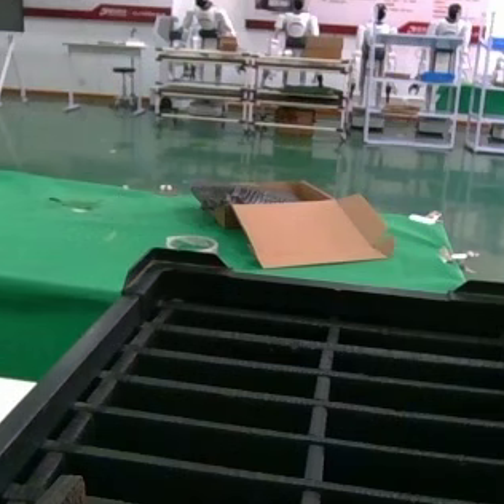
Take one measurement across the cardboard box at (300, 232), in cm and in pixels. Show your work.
Real span ~ 26.5 cm
Edges: (248, 237), (385, 226)
Apparent span = sqrt((385 - 248)**2 + (237 - 226)**2) = 137 px
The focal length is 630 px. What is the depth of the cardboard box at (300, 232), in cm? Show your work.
Distance = focal length * real span / apparent span = 630 * 26.5 / 137 = 121.9 cm
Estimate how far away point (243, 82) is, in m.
6.669
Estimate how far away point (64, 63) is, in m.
7.137
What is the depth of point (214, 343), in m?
0.473
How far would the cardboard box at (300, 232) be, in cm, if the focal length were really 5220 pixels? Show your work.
Distance = focal length * real span / apparent span = 5220 * 26.5 / 137 = 1009.7 cm
